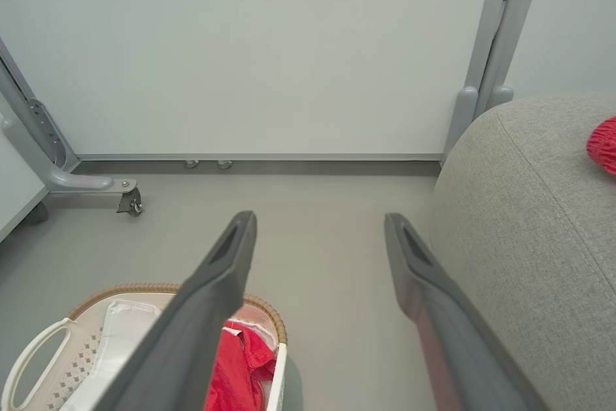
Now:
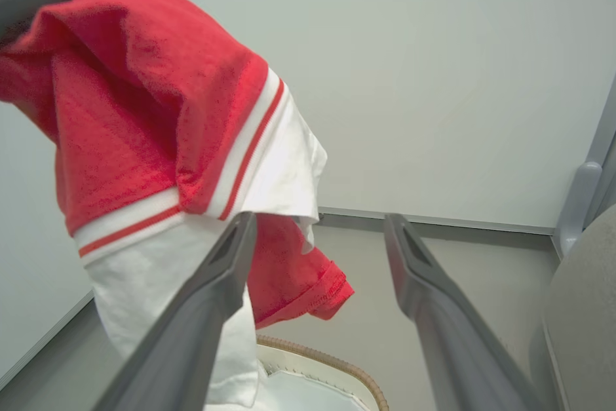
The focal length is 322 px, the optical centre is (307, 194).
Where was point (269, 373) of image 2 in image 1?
hidden
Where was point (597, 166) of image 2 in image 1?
[474, 90]
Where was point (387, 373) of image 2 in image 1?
[296, 301]
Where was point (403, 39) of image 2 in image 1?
out of view
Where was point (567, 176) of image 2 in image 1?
[449, 102]
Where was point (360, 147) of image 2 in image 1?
[256, 85]
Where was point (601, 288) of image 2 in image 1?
[463, 191]
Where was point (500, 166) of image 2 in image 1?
[391, 97]
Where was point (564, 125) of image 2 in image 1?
[443, 52]
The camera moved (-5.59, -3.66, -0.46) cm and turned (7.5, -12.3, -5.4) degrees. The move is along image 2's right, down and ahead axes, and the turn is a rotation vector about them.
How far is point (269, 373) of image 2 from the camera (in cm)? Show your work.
Match in image 1: hidden, so can't triangulate
Depth by eye: about 46.2 cm
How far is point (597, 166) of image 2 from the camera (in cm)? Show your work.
Match in image 1: (474, 90)
Lens distortion: too large to triangulate
Depth by eye: about 56.1 cm
